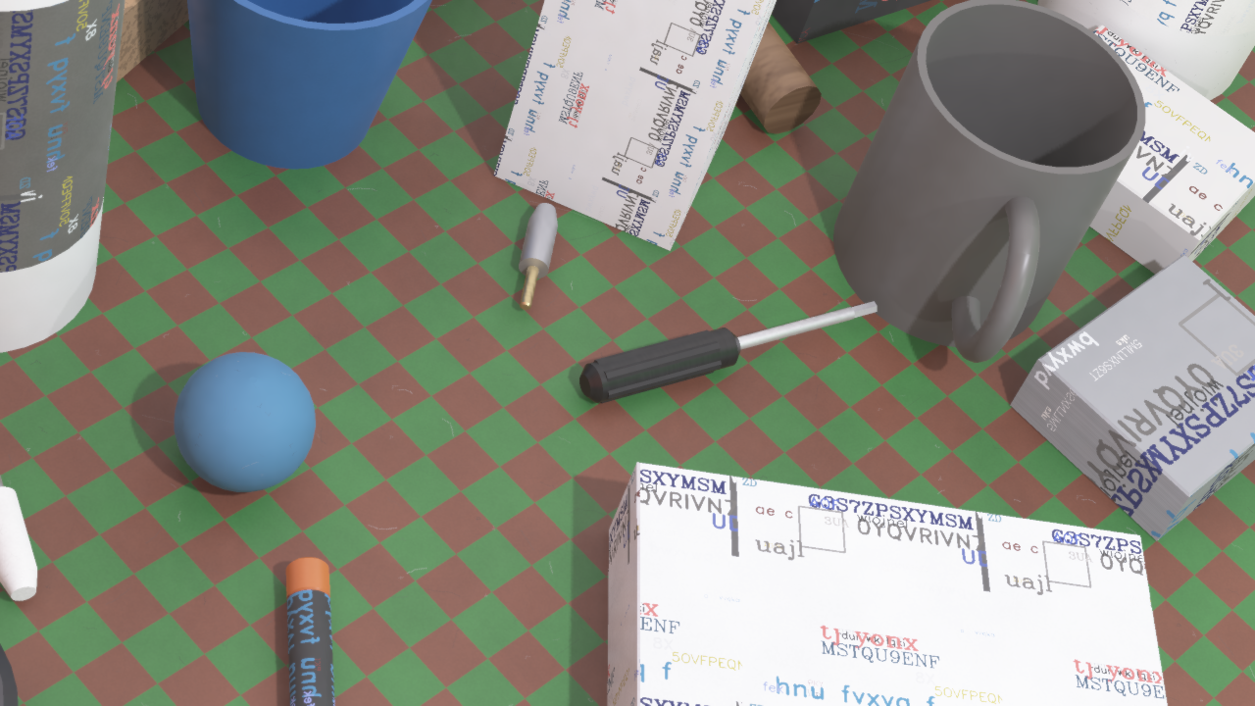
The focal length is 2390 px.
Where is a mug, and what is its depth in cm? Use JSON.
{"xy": [974, 197], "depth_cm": 79.5}
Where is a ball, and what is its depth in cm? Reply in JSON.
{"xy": [244, 422], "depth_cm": 71.0}
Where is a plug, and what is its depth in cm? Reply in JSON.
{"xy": [537, 250], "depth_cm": 81.8}
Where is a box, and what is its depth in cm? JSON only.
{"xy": [1153, 396], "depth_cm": 82.0}
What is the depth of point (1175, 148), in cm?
90.3
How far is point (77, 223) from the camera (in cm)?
72.7
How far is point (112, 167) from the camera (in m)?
0.809
